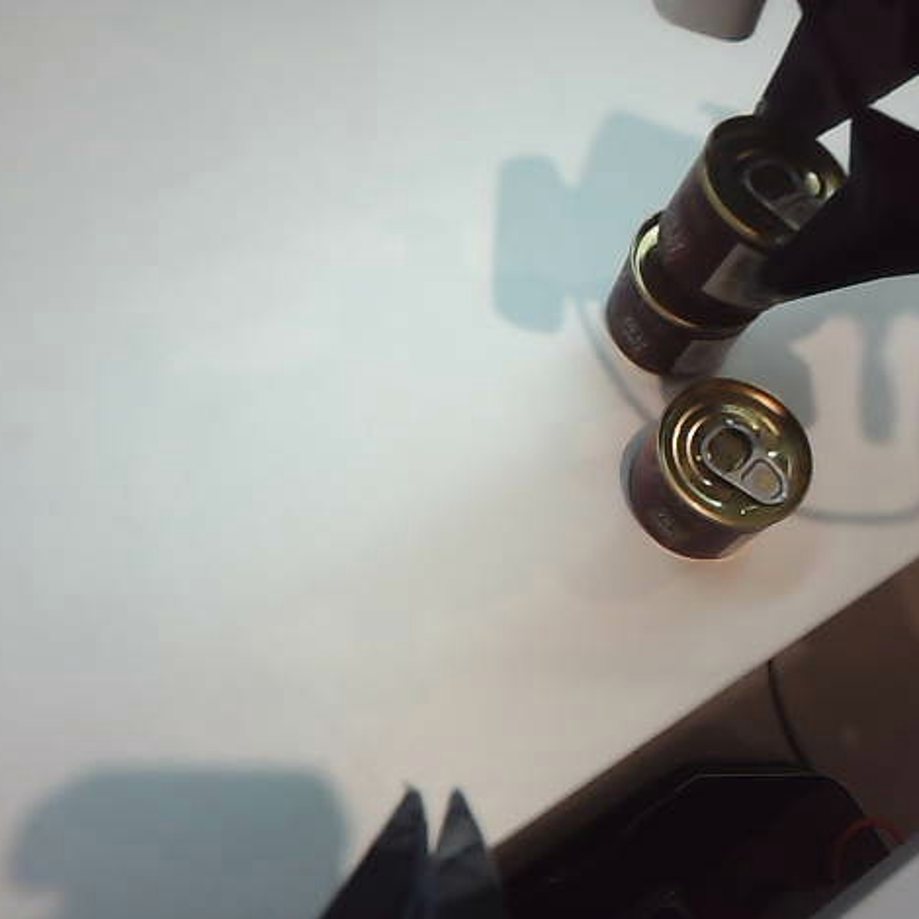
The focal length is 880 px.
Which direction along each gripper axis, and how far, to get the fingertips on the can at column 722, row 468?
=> right: 7.4 centimetres / down: 6.1 centimetres / forward: 19.1 centimetres
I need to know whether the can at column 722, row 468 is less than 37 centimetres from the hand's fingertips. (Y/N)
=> Y
